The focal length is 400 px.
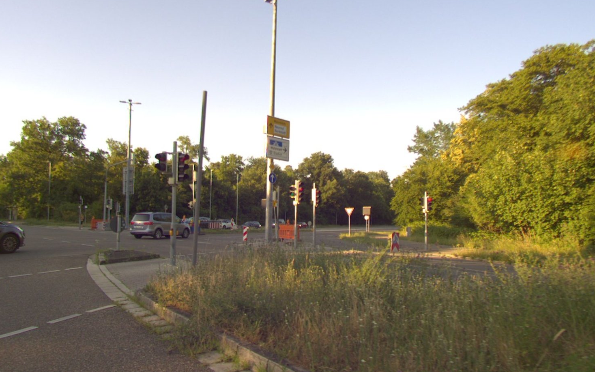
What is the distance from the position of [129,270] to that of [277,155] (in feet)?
44.5

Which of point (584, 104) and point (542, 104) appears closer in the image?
point (584, 104)

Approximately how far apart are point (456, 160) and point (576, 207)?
26214mm

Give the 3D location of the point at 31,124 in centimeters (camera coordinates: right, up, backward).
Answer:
(-4875, 1097, -7060)

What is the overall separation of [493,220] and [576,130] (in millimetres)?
7921

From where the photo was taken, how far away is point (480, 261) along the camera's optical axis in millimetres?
19908

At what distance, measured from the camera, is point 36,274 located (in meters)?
9.04

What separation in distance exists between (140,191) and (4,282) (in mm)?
58311

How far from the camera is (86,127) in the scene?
76603 millimetres

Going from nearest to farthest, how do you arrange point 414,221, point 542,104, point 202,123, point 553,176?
point 202,123 < point 553,176 < point 542,104 < point 414,221

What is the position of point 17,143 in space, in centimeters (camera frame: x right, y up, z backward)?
(-5073, 751, -6958)

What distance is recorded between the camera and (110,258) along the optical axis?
457 inches

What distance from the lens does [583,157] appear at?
898 inches

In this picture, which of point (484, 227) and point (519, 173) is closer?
point (519, 173)

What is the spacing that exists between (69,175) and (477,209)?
71.6 m

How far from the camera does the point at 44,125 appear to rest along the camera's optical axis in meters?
70.3

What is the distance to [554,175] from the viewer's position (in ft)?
81.2

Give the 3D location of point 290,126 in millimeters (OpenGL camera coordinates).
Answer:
(-470, 3252, -23194)

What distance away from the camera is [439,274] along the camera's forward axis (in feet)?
22.4

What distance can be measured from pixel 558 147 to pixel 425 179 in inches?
669

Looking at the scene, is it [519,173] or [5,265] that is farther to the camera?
[519,173]

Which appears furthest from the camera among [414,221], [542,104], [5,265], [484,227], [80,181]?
[80,181]

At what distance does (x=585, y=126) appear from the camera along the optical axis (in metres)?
24.2
